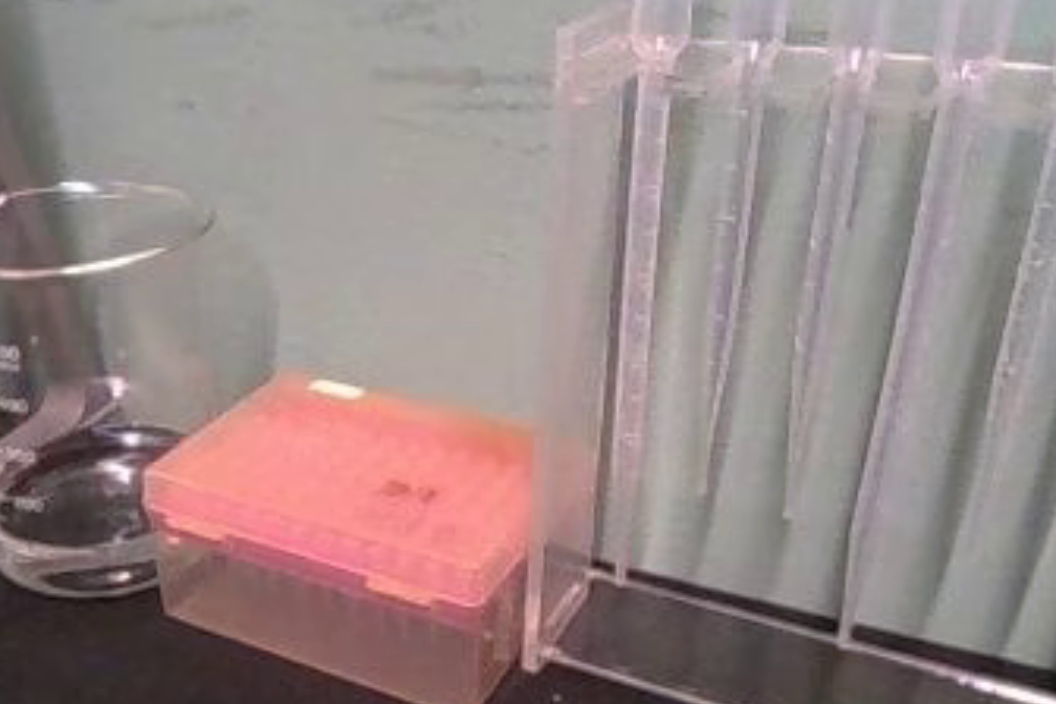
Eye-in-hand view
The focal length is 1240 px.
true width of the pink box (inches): 4.6
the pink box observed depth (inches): 13.9
